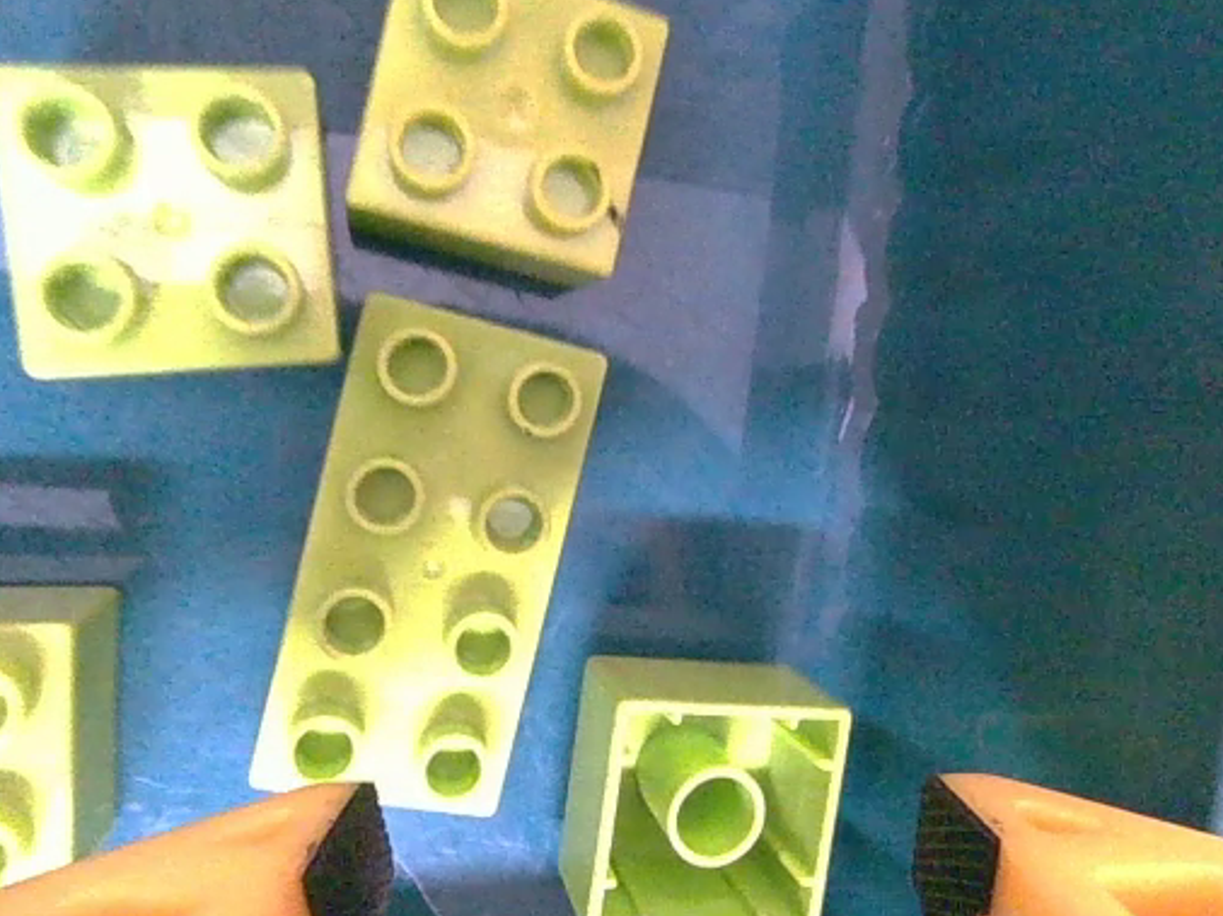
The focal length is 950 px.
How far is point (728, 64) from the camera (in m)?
0.13
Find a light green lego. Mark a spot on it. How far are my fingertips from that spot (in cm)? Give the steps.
Where the fingertips would meet: at (654, 822), depth ≈ 9.3 cm
Light green lego: at (709, 764), depth ≈ 11.8 cm
Forward = object depth - fingertip depth = 11.8 - 9.3 = 2.5 cm
Right of the fingertips ≈ 0.7 cm
Down from the fingertips ≈ 0.2 cm
Total distance = √(forward² + right² + down²) = √(2.5² + 0.7² + 0.2²) = 2.6 cm
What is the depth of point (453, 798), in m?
0.12
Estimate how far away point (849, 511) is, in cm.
14.3
